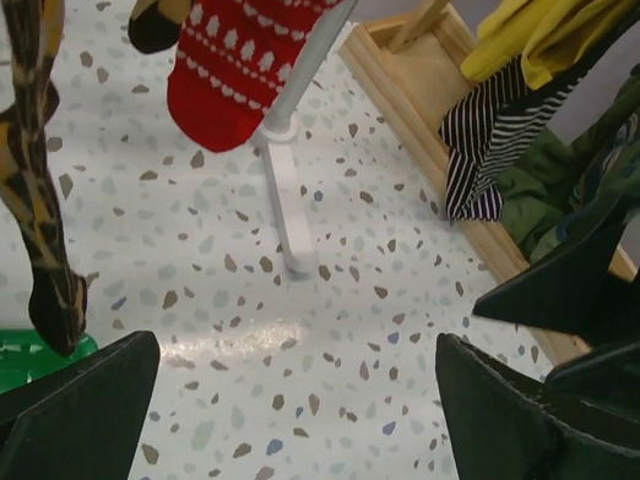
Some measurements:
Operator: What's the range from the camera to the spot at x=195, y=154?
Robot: 53.5 cm.
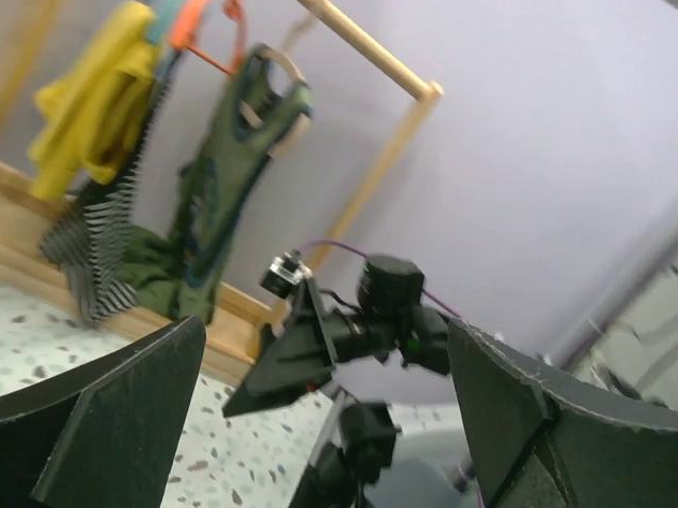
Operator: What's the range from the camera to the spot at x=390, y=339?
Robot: 48.8 cm.
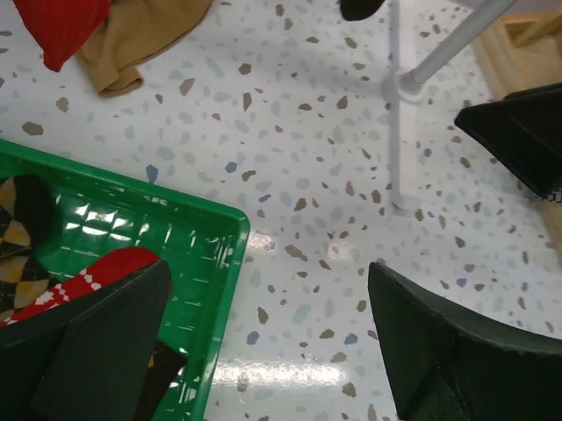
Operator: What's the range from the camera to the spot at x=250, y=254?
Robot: 39.4 cm.
